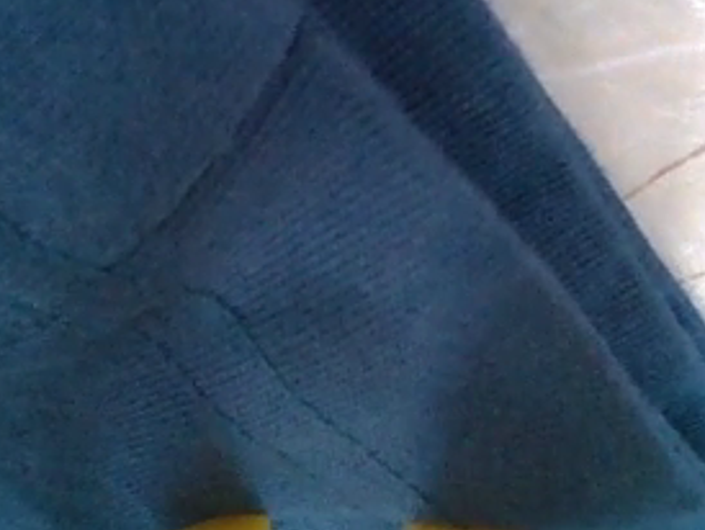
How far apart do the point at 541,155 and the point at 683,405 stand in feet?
0.09

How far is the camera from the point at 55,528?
0.08 meters

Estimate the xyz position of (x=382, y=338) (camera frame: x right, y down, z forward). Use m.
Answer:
(0.002, 0.005, 0.070)

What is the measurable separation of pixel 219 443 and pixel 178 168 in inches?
1.03

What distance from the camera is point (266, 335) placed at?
6.9cm

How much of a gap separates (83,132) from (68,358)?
0.02 meters

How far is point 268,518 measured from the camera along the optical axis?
0.09m

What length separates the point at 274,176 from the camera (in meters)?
0.06

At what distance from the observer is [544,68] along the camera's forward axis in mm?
64

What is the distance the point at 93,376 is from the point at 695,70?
0.149 ft

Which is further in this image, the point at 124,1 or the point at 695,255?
the point at 695,255

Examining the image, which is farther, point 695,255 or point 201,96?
point 695,255

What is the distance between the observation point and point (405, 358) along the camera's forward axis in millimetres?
71

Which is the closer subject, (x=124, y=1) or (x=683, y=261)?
(x=124, y=1)

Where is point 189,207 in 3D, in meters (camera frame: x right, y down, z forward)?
(-0.010, -0.004, 0.060)

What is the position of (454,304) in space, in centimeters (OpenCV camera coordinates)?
(0.7, 0.3, 6.9)

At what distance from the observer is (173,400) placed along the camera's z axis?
0.07 metres

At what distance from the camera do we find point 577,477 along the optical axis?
81 millimetres

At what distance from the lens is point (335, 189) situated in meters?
0.06
